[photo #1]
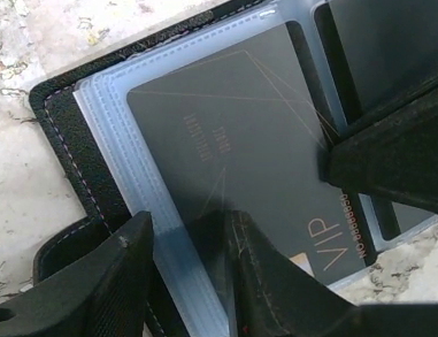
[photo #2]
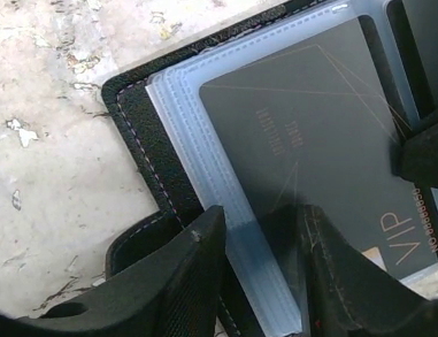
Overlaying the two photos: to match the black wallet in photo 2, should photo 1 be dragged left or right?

right

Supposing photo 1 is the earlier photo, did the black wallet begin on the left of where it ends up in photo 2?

yes

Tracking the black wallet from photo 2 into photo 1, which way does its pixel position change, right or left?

left

